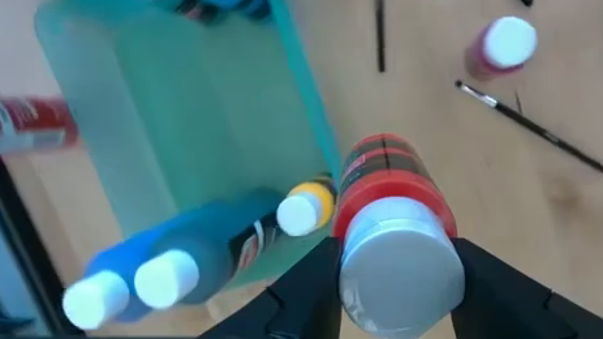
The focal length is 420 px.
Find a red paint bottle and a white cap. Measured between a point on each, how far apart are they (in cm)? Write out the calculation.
Red paint bottle: at (502, 48), depth ≈ 24.0 cm
White cap: at (97, 297), depth ≈ 23.8 cm
Difference across the image ≈ 27.1 cm
Depth difference = 24.0 − 23.8 = 0.2 cm
Total distance = √(difference across the image² + depth difference²) = √(27.1² + 0.2²) = 27.1 cm
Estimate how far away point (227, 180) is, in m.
0.386
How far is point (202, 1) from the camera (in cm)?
31.6
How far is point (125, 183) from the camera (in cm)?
40.3
